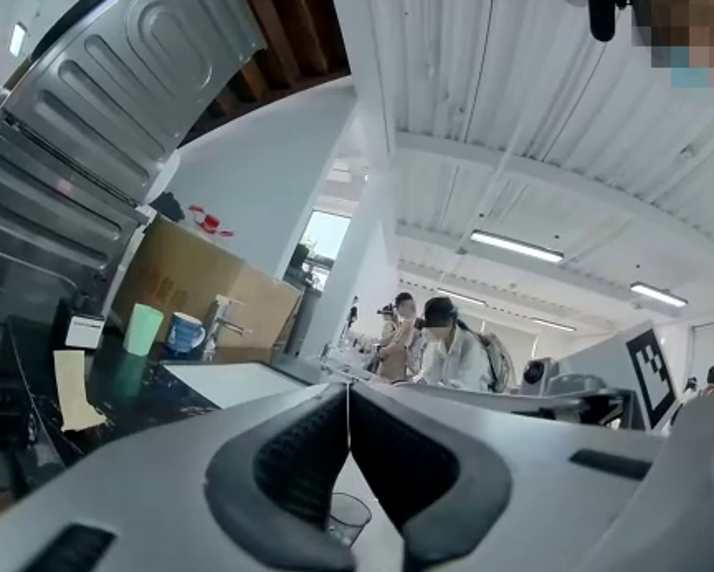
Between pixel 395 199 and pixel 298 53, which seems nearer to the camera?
pixel 298 53

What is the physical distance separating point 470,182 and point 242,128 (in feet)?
7.526

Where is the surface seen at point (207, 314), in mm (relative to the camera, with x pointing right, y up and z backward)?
(-425, -89, -645)

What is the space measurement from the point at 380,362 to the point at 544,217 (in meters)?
2.461

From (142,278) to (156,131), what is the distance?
54.9 cm

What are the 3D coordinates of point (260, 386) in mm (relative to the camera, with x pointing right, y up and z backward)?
(-255, -272, -622)

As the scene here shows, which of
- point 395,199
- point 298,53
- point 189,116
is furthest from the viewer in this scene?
point 395,199

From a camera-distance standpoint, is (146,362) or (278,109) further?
(278,109)

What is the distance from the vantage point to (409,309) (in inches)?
100.43

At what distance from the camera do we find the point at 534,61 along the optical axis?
1.025 metres

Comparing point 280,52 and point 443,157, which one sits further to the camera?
point 443,157

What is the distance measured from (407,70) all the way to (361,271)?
1675mm

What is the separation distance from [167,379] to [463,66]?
7.140 ft

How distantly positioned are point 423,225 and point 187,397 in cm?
380.3

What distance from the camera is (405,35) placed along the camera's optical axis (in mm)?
1167

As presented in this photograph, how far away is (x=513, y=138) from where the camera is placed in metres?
1.462

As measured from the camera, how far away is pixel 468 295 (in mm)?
4393

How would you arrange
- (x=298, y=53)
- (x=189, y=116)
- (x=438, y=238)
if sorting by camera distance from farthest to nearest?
(x=438, y=238) → (x=298, y=53) → (x=189, y=116)

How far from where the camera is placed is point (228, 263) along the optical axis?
73.9 cm

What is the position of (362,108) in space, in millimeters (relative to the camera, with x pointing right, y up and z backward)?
(57, 1377, -1659)

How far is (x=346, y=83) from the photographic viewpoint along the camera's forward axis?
1530mm

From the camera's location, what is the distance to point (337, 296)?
6.971ft

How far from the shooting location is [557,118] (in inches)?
52.38
